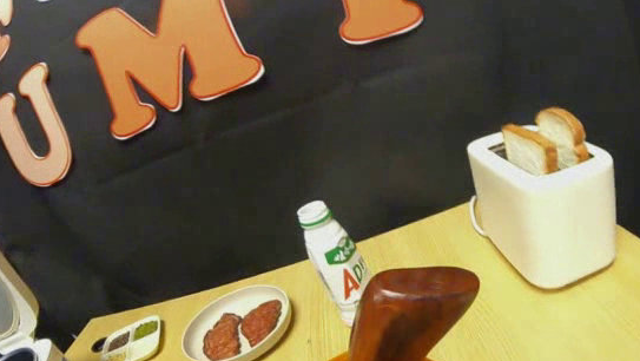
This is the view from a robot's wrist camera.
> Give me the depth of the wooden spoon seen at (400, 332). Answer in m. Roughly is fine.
The wooden spoon seen at (400, 332) sits about 0.09 metres away.
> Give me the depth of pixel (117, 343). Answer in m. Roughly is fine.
Pixel (117, 343) sits about 0.62 metres away.
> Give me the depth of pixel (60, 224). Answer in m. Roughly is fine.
Pixel (60, 224) sits about 0.77 metres away.
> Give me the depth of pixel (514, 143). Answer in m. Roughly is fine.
Pixel (514, 143) sits about 0.39 metres away.
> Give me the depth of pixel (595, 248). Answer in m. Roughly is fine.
Pixel (595, 248) sits about 0.30 metres away.
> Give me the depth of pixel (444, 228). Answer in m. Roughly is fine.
Pixel (444, 228) sits about 0.62 metres away.
